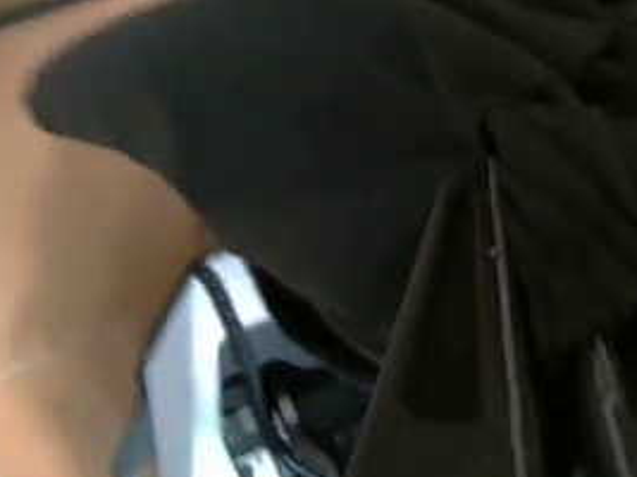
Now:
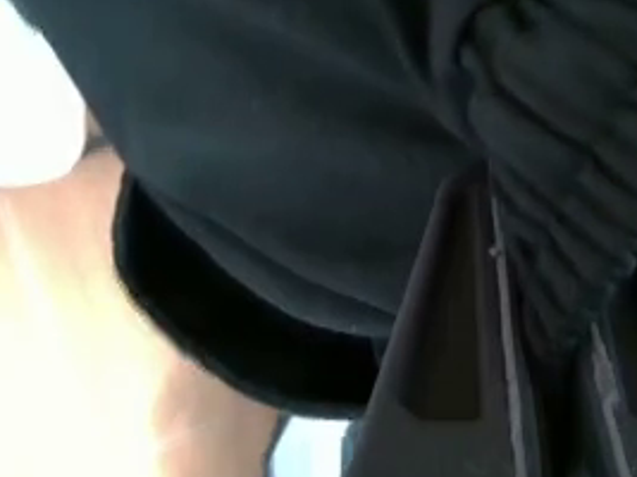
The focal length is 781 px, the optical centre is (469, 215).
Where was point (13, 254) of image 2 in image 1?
out of view
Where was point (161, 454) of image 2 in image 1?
[18, 380]
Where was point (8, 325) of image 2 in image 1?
out of view
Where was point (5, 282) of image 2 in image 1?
out of view
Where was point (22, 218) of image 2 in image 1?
out of view
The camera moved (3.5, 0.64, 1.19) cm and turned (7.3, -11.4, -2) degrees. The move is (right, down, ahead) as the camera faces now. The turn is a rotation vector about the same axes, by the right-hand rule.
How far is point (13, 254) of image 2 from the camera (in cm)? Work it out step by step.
Same point in image 1: out of view, so can't triangulate
Estimated depth ≈ 116.1 cm
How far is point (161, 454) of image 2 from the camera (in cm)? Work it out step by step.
Same point in image 1: (18, 380)
Lens distortion: too large to triangulate
Estimated depth ≈ 118.4 cm
